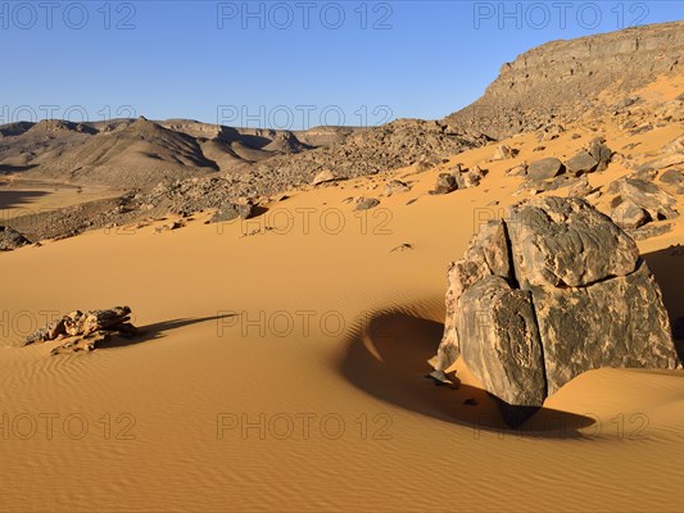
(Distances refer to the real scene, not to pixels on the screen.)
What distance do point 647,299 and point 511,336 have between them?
2.66 m

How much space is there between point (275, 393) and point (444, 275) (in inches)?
383

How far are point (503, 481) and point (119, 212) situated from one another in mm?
42987

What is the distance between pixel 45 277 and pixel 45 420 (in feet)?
53.1

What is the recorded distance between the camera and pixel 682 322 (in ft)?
36.0

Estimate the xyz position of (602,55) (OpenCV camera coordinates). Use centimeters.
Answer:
(3212, -2477, 6502)

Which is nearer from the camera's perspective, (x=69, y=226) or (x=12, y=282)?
(x=12, y=282)

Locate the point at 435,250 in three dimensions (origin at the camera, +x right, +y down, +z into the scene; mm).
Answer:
(3529, -220, 19871)

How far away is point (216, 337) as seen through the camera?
1180 cm

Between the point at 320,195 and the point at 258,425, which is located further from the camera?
the point at 320,195

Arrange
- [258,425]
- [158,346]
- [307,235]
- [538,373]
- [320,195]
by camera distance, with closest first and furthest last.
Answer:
[258,425], [538,373], [158,346], [307,235], [320,195]

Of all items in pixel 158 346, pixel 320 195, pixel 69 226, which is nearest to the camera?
pixel 158 346

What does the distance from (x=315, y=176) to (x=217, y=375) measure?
3061 cm

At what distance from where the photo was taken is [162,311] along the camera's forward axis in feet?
51.2

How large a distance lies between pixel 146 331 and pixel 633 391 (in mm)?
10582

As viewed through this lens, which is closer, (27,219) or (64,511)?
(64,511)

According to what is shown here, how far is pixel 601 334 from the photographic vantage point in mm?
8925

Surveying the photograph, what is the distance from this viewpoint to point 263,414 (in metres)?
7.69

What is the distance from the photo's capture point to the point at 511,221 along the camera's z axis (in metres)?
10.2

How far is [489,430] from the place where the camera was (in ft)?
24.0

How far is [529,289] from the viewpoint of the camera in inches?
360

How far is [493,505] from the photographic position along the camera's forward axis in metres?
5.18

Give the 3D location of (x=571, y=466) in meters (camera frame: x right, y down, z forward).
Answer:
(2.57, 2.35, 5.91)
